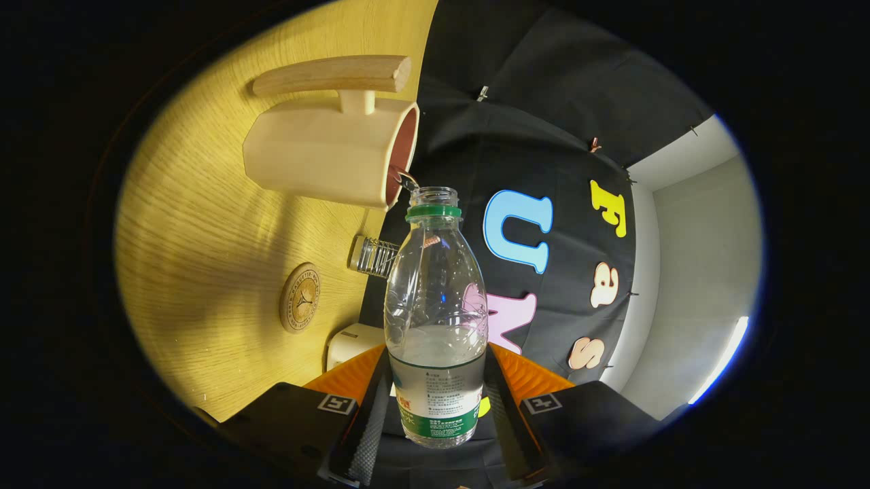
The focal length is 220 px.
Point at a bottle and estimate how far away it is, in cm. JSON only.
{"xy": [435, 320], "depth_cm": 10.2}
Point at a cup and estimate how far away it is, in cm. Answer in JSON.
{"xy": [334, 153], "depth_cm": 9.7}
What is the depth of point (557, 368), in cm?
80.3
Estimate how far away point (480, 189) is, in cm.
78.0
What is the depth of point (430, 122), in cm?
77.7
